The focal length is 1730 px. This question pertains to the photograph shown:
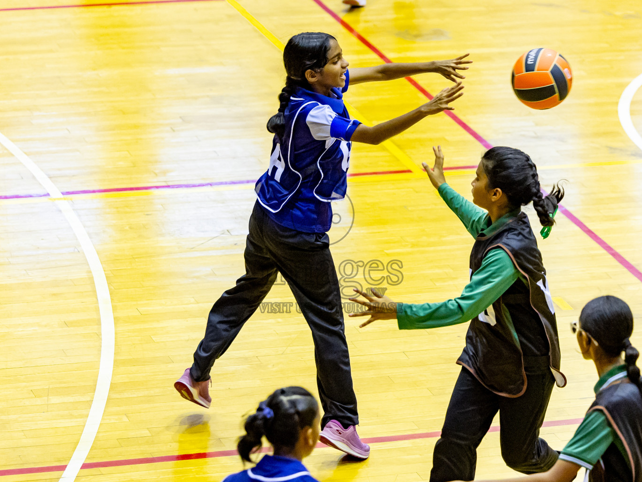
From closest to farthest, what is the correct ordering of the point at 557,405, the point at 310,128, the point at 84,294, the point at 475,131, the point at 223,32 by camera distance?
the point at 310,128, the point at 557,405, the point at 84,294, the point at 475,131, the point at 223,32

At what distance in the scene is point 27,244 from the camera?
12.7 meters

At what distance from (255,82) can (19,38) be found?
3.54 meters

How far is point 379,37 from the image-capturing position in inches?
830

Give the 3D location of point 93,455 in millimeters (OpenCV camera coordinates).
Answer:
(-1148, 1083, 8733)

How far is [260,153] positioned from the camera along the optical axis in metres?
15.5

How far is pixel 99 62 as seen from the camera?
19170mm

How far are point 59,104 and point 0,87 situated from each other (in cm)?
94

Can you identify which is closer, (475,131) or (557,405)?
(557,405)

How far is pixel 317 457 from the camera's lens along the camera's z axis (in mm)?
8875

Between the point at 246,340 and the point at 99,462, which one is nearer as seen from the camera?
the point at 99,462

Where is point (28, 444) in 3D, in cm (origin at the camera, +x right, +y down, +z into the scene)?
(-150, 104, 889)

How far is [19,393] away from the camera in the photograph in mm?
9666

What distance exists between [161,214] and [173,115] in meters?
3.43

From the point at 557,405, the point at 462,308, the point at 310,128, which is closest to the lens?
the point at 462,308

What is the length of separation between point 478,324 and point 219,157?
826 centimetres

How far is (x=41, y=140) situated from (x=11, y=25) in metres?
5.88

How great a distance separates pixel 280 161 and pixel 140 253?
4.39 metres

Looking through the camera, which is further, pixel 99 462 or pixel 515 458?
pixel 99 462

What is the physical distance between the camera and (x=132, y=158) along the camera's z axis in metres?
15.2

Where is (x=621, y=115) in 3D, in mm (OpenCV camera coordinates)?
(2956, -1235, 17031)

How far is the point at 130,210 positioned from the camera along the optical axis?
13.6 m

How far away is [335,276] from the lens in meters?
8.50
